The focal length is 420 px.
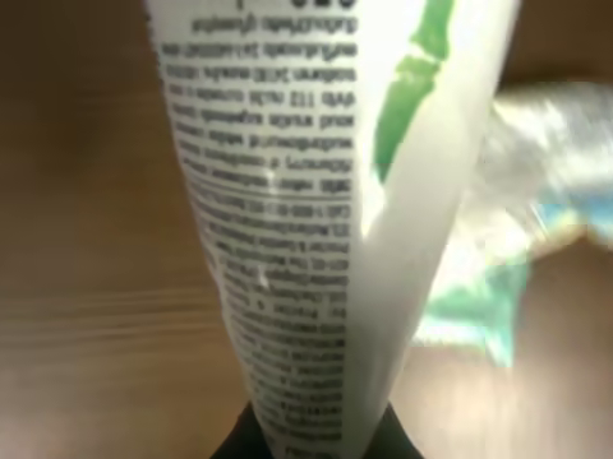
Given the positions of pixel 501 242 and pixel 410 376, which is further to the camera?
pixel 410 376

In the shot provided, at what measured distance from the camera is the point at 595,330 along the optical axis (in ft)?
1.140

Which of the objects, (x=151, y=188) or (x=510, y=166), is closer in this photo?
(x=510, y=166)

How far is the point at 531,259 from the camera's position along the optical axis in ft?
1.107

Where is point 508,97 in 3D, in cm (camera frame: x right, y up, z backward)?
(14.6, 9.5, -29.3)

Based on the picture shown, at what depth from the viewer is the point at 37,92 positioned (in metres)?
0.304

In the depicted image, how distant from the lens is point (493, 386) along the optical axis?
0.349 metres

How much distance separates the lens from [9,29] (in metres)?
0.299

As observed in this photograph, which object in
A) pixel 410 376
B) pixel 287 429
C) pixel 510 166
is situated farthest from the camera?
pixel 410 376

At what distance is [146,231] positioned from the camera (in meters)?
0.319

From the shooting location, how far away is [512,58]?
318 millimetres

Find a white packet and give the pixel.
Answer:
[322, 191]

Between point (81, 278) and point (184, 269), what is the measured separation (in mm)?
79

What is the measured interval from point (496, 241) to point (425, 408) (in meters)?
0.153

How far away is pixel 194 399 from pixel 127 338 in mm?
73

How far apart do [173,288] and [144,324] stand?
36 millimetres

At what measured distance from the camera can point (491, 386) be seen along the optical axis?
0.349 m

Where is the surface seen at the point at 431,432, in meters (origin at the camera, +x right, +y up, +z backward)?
(0.107, -0.175, -0.351)
